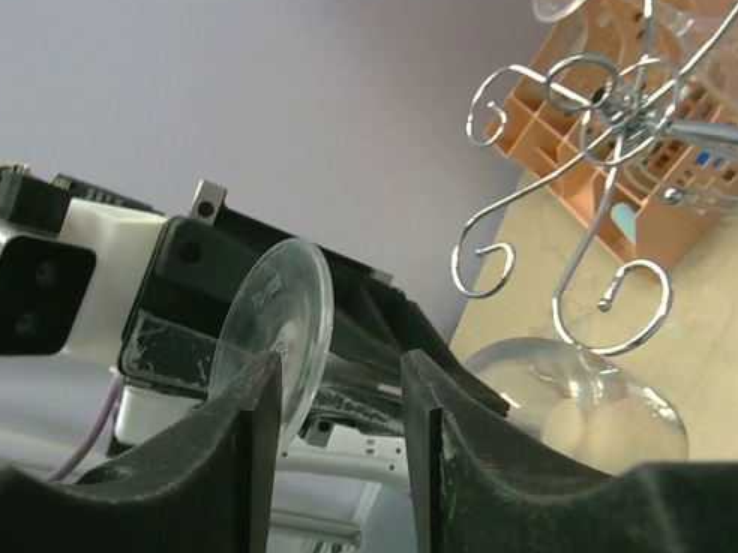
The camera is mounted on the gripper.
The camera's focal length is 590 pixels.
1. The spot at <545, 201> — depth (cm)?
About 83 cm.
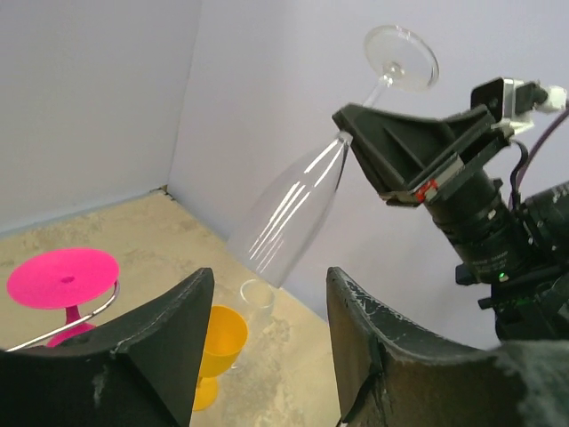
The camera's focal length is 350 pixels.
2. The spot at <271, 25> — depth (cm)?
About 71 cm.
